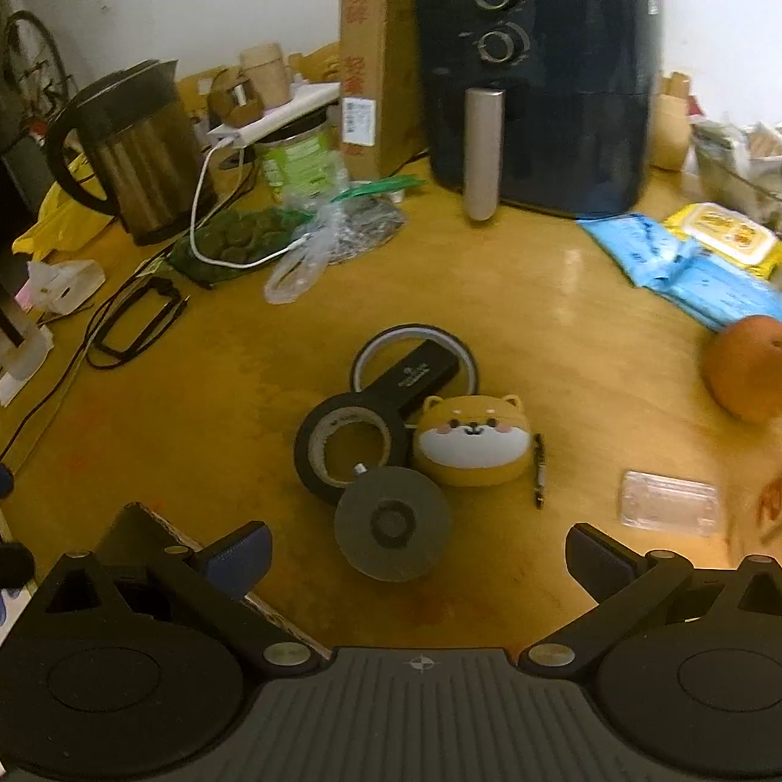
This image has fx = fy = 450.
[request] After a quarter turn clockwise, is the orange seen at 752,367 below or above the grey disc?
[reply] Below
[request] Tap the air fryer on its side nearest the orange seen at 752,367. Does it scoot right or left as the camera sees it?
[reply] Left
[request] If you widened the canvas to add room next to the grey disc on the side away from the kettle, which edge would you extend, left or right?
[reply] Right
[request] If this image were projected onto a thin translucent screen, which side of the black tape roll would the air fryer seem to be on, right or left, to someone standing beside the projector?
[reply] Right
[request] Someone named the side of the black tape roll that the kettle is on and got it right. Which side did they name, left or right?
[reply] Left
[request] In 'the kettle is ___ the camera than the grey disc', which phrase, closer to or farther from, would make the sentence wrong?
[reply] Closer to
